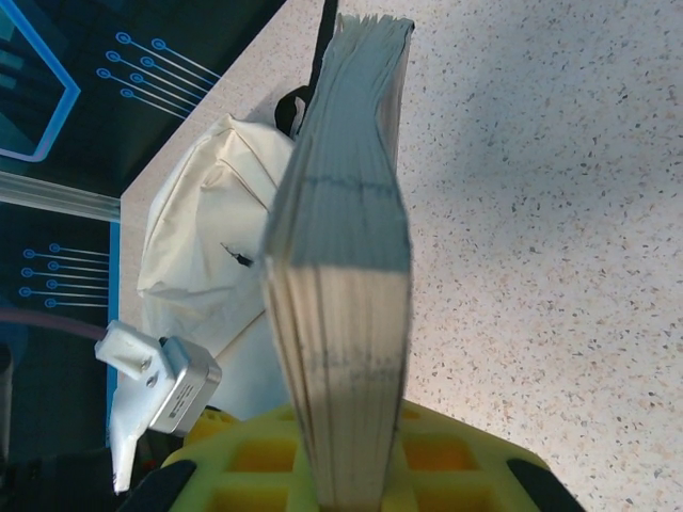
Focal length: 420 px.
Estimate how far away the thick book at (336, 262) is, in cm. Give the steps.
Actual span ≈ 1.6 cm
Endpoints: (263, 262), (410, 263)
Span in the image = √((410 - 263)² + (263 - 262)²) = 147 px
Depth = focal length · actual span / span in the image = 420 · 1.6 / 147 = 4.6 cm
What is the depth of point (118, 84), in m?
0.62
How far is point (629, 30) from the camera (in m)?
0.25
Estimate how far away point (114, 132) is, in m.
0.70
